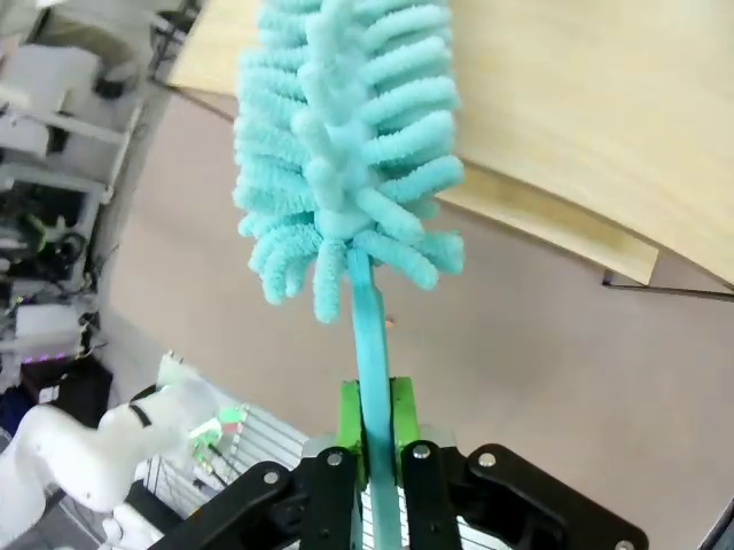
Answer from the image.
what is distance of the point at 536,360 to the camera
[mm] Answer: approximately 465 millimeters
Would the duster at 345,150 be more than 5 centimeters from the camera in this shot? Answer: yep
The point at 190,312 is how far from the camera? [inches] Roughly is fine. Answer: approximately 25 inches
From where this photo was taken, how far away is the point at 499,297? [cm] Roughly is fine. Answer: approximately 49 centimeters
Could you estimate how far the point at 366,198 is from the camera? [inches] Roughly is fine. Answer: approximately 4 inches
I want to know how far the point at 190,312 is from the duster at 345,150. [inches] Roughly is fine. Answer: approximately 24 inches
